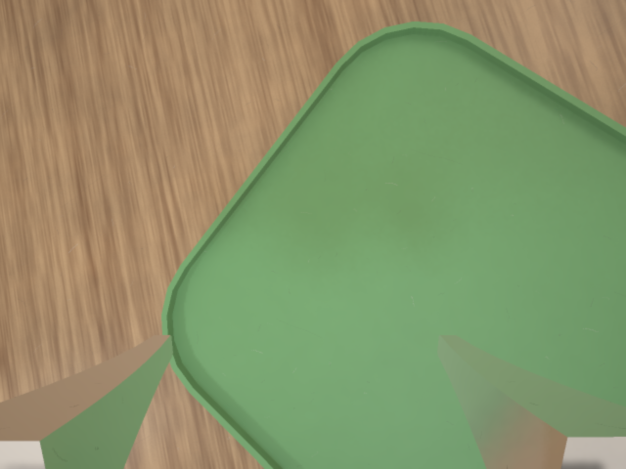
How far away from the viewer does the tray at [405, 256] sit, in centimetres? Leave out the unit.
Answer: 25.8
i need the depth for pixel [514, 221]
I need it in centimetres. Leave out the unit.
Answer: 24.6
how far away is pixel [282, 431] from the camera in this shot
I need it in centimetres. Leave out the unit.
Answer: 26.4
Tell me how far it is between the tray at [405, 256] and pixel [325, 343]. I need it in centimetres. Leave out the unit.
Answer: 8.1
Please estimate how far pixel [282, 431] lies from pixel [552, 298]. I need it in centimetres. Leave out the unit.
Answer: 19.7
